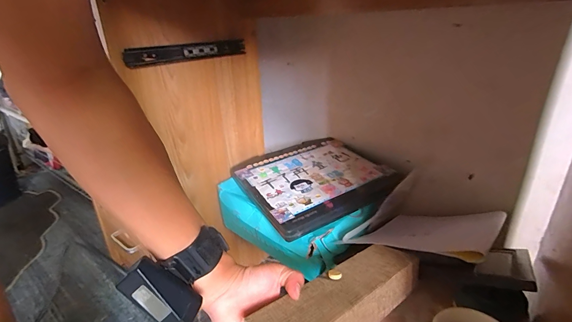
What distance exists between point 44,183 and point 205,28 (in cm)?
131.5

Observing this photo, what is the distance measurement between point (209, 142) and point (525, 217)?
0.623 m

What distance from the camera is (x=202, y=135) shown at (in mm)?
619

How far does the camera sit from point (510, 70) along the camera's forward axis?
0.536m

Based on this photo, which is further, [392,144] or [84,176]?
[392,144]

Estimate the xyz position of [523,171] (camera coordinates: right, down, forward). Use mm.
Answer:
(443, 19, 568)

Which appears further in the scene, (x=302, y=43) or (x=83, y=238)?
(x=83, y=238)

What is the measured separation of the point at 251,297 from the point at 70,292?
756 mm

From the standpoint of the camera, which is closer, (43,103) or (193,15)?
(43,103)

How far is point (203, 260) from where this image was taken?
0.292 meters

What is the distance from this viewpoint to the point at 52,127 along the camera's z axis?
229 millimetres

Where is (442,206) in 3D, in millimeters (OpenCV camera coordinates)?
(345, 100, 671)

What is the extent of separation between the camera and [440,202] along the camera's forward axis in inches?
26.56

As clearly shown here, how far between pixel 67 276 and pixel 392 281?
0.915 meters

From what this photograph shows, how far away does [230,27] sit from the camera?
62.5cm

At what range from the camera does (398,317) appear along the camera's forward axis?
0.454 meters

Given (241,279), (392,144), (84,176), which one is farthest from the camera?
(392,144)

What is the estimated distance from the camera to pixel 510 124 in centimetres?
57.1

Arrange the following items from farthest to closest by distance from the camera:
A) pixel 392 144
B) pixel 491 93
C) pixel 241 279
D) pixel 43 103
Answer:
pixel 392 144
pixel 491 93
pixel 241 279
pixel 43 103

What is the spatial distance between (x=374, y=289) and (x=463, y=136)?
45.7cm

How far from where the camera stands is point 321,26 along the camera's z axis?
0.729 meters

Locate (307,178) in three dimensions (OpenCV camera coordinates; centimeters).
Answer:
(4.4, 3.5, 62.2)

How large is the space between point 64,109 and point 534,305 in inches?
22.63
